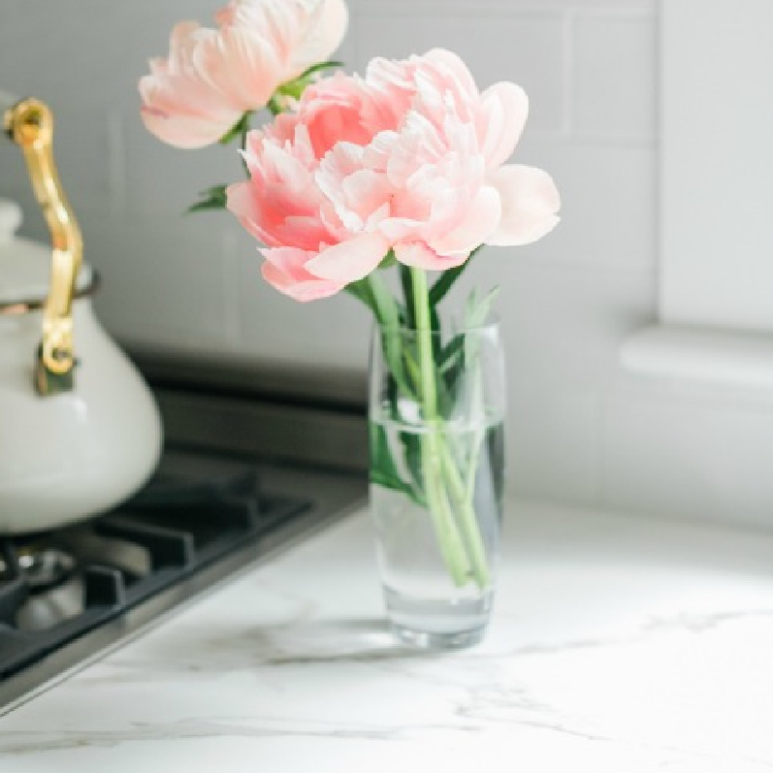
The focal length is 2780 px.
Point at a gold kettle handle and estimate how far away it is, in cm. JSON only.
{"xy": [45, 183], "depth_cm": 147.0}
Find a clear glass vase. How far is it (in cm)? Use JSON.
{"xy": [435, 472], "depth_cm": 133.1}
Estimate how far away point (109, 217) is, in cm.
171.6
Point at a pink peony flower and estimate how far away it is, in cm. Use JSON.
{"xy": [391, 175], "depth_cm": 123.4}
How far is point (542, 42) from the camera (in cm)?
154.7
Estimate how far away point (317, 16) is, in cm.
134.1
